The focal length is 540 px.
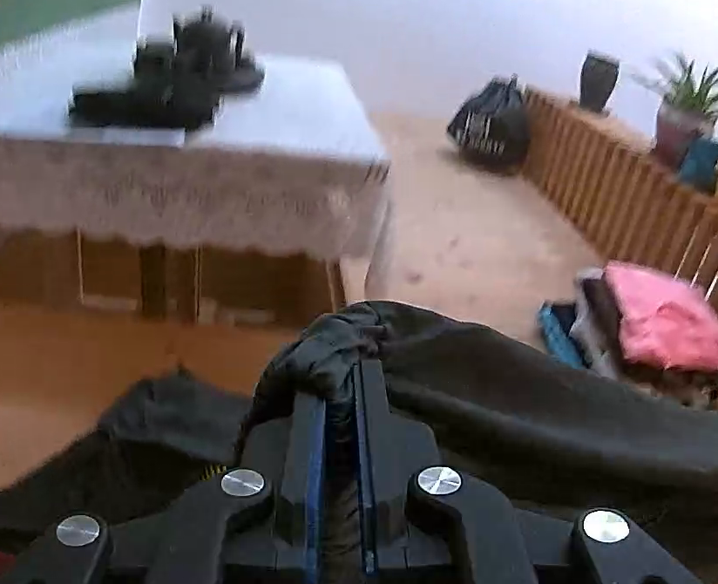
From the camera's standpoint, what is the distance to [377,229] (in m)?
0.710

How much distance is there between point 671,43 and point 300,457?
2.486 metres

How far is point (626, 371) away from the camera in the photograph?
69.8 centimetres

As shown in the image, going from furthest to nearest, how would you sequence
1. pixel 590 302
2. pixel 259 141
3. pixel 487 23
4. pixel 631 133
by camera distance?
pixel 487 23, pixel 631 133, pixel 590 302, pixel 259 141

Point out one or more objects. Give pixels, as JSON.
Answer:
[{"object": "white lace cloth", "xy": [149, 166]}, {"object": "dark grey garment", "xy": [612, 428]}]

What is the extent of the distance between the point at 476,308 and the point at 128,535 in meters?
0.911

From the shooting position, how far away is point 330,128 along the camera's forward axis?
744 millimetres

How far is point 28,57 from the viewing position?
833 mm

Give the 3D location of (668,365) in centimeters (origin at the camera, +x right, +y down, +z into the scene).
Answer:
(44.1, 11.5, 67.4)

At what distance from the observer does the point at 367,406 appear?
0.336 ft

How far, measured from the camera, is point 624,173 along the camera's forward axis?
1.198 metres

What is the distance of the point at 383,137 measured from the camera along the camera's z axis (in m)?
1.731

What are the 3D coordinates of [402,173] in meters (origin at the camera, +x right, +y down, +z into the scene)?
(0.121, -0.328, 1.466)

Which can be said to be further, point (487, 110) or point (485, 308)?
point (487, 110)

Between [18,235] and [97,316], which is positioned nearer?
[97,316]

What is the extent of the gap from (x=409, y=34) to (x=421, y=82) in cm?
18.7

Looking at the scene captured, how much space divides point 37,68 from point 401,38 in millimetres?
1310

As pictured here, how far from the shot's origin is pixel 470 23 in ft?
5.797
